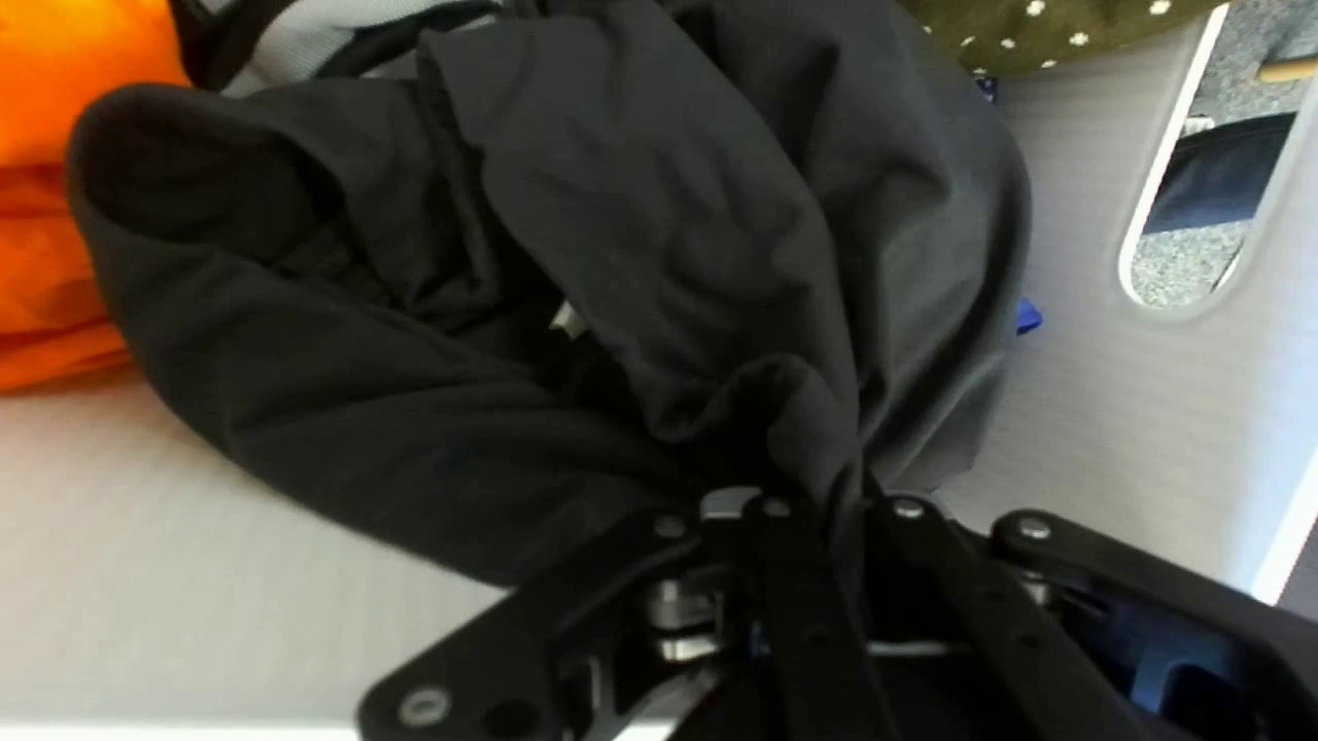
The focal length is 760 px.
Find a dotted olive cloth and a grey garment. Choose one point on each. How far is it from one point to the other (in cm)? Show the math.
Dotted olive cloth: pixel (1013, 37), depth ≈ 20.1 cm
Grey garment: pixel (350, 230), depth ≈ 18.1 cm
Difference in the image plane ≈ 17.7 cm
Depth difference = 20.1 - 18.1 = 2.0 cm
Total distance = √(difference in the image plane² + depth difference²) = √(17.7² + 2.0²) = 17.8 cm
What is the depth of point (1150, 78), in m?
0.20
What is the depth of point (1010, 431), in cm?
22.0
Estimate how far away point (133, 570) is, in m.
0.14
